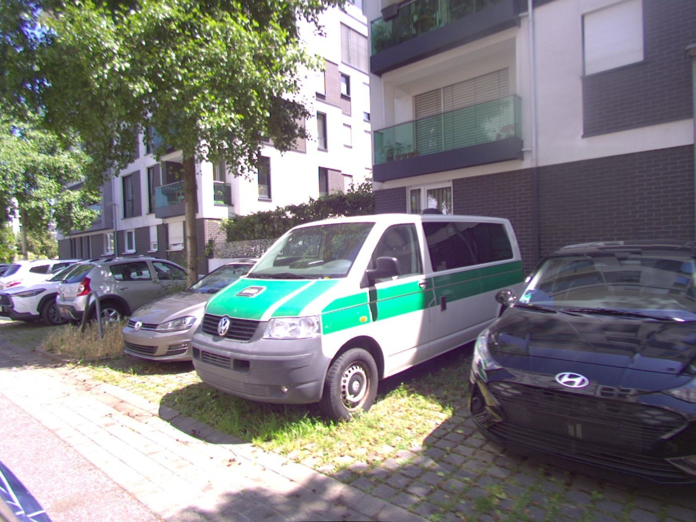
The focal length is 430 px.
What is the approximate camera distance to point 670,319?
282cm

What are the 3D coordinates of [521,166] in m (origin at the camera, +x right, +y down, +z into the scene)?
(3.81, -2.02, 9.55)

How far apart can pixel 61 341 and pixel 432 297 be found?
6796mm

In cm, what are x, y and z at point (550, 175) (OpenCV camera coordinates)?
(439, -180, 941)

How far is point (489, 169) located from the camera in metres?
10.0

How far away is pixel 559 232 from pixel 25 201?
1776 centimetres

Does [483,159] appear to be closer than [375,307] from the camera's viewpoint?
No

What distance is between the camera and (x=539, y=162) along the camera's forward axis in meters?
9.30

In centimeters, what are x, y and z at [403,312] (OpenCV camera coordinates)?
(56, 50, 436)

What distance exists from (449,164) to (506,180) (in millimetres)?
1348

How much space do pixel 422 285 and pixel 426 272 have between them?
144 mm

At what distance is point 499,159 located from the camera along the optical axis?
31.8ft

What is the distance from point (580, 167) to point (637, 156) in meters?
1.08

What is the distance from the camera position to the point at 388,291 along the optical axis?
13.9 ft

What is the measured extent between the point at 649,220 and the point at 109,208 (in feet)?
81.1

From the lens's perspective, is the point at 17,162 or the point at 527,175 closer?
the point at 527,175

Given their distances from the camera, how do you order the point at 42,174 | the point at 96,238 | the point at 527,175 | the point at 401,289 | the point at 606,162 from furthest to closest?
the point at 96,238 → the point at 42,174 → the point at 527,175 → the point at 606,162 → the point at 401,289

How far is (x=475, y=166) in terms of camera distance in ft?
33.6

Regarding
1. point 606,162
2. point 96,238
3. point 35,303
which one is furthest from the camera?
point 96,238

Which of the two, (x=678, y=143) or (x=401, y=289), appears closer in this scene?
(x=401, y=289)

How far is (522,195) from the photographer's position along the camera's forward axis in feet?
31.6

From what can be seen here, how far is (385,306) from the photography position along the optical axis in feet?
13.7

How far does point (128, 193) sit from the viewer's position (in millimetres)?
23856
